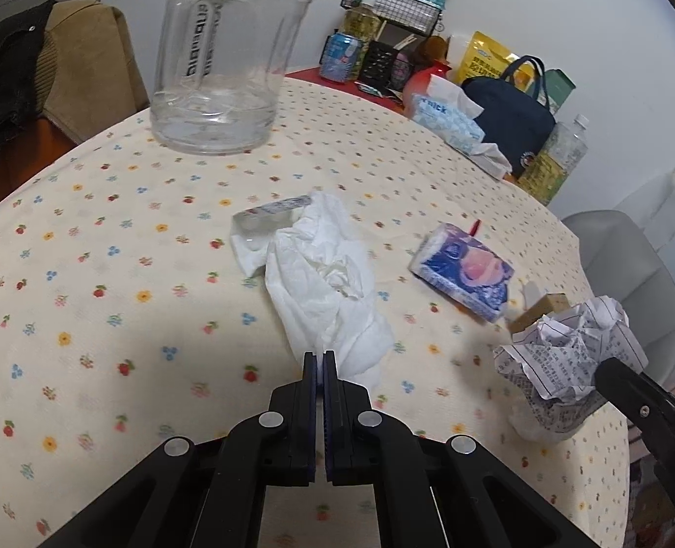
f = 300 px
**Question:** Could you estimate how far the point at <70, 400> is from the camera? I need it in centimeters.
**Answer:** Estimated at 8.0 centimeters.

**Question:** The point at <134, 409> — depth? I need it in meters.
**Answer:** About 0.092 meters.

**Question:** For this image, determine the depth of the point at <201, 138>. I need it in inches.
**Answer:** It's 8.2 inches away.

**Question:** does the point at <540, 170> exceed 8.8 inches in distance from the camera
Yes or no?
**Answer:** yes

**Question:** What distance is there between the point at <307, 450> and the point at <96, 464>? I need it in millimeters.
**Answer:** 89 millimeters or so.

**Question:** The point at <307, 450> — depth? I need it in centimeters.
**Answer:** 6.8 centimeters.

